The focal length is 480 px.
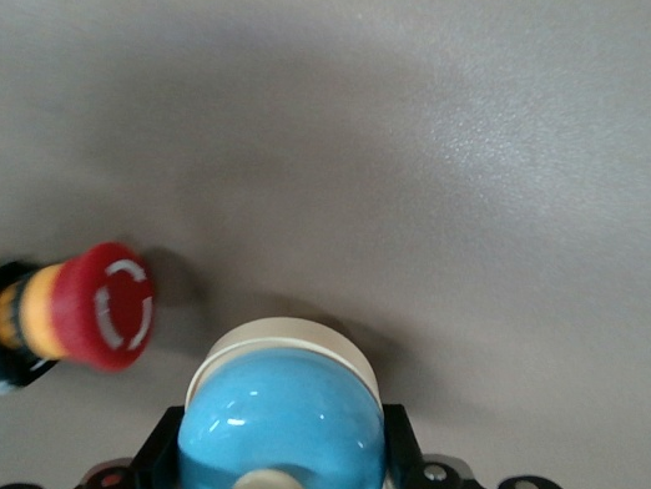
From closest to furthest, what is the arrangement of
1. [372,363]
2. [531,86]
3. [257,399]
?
[257,399] < [531,86] < [372,363]

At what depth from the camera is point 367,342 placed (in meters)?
0.165

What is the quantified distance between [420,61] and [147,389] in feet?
0.477

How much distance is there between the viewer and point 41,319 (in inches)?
5.28

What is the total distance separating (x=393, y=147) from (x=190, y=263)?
7.6cm

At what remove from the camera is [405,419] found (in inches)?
5.60

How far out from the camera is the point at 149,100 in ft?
0.486

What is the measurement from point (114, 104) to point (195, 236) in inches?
1.89

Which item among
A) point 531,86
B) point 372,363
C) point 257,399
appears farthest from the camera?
point 372,363

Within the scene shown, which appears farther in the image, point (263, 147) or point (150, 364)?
point (150, 364)

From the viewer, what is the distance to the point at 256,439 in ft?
0.376

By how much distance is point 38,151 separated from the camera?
0.505 feet

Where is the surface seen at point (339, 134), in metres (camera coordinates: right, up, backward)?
(0.004, 0.034, -0.147)

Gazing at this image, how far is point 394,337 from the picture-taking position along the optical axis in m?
0.164

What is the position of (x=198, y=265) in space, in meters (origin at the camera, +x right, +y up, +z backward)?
(-0.042, -0.007, -0.161)

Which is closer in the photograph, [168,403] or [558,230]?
[558,230]

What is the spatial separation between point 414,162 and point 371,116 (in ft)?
0.063

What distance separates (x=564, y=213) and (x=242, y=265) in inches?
4.06

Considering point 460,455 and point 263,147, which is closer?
point 263,147

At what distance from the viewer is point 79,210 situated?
0.519 feet

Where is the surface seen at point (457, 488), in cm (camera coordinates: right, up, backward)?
(3.0, -5.5, -10.7)

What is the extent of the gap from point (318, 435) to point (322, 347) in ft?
0.082

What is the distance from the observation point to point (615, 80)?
0.139m
